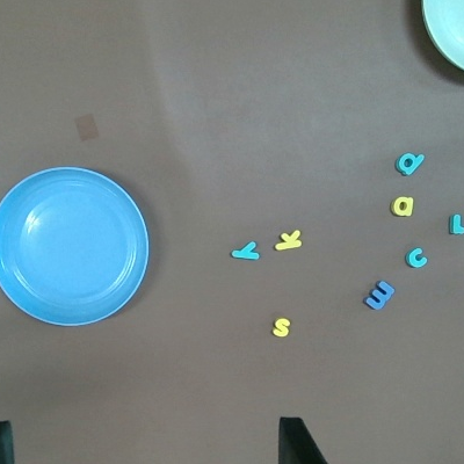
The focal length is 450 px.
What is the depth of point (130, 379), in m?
0.607
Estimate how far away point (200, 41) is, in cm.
55.6
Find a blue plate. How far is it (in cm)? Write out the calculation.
Position in the image: (69, 244)
Opposite edges: (68, 167), (68, 325)
Apparent size = 325 - 167 = 158 px
True size ≈ 19.9 cm
Distance = focal length * true size / apparent size = 450 * 19.9 / 158 = 56.7 cm
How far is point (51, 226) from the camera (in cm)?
57.4
